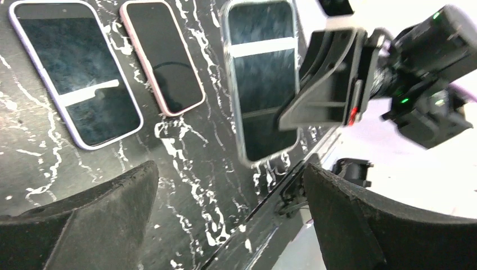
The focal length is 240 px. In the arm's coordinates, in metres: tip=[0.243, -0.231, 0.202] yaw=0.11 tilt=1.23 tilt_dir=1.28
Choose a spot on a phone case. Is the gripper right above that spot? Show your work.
Phone case: pixel (149, 70)
Where the gripper would land: (111, 172)
Gap right in the image ≈ 0.029 m
Gap up in the image ≈ 0.129 m
Image right, in the arm's axes = (cos(yaw), sin(yaw)) = (cos(0.11), sin(0.11)) = (0.994, 0.110)
Image up, in the arm's axes = (-sin(yaw), cos(yaw)) = (-0.110, 0.994)
Move = gap right * image right + gap up * image up = 0.029 * (0.994, 0.110) + 0.129 * (-0.110, 0.994) = (0.015, 0.131) m
New position = tip + move = (0.243, -0.231) + (0.015, 0.131) = (0.258, -0.100) m
Distance to move = sqrt(0.015^2 + 0.131^2) = 0.132 m
Lined up (within 0.02 m)? 0.132 >= 0.02, so no
